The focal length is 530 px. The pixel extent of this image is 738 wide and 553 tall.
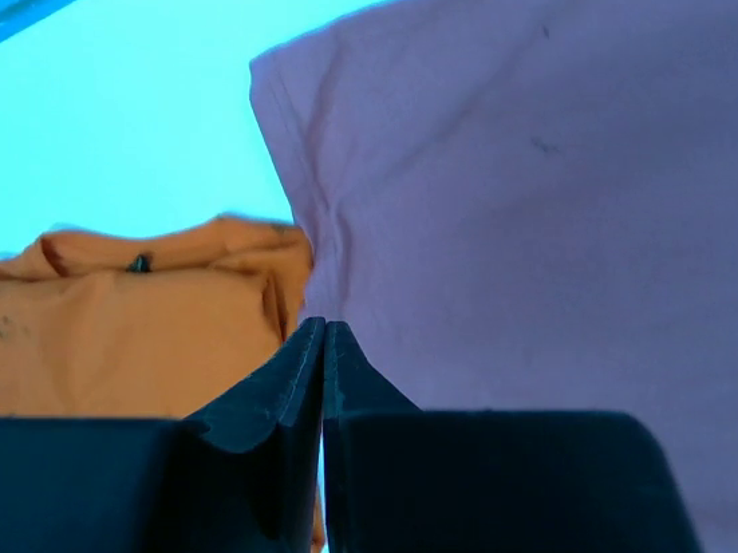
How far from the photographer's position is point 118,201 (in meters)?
0.33

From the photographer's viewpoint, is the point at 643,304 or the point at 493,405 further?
the point at 493,405

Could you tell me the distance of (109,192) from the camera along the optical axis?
13.01 inches

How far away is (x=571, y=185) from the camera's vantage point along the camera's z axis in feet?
0.84

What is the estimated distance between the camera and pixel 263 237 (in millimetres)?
299

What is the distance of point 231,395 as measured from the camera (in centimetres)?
9.0

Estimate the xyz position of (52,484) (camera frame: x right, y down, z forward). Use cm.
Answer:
(-1.9, 1.3, 3.1)

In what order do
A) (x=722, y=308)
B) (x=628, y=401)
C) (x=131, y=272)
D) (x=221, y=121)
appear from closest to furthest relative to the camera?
(x=722, y=308), (x=628, y=401), (x=221, y=121), (x=131, y=272)

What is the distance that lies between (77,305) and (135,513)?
34.0cm

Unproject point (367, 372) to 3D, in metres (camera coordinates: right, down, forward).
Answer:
(0.000, 0.019, 0.102)

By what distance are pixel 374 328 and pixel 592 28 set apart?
7.25 inches

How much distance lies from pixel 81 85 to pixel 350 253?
204 millimetres

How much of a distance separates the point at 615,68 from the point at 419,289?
0.462 feet

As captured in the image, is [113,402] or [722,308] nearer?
[722,308]

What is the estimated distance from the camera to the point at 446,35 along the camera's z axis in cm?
25.4

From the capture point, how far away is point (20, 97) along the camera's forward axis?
0.33m

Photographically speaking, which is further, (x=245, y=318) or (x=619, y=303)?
(x=245, y=318)

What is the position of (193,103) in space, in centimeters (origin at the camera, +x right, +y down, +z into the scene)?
(-10.3, -10.2, 30.1)

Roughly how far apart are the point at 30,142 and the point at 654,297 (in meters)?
0.39

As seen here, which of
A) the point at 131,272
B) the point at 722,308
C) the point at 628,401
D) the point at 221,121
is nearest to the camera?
the point at 722,308

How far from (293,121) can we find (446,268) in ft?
0.38

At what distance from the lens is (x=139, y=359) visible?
0.33 m

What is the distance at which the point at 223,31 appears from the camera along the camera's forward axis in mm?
286
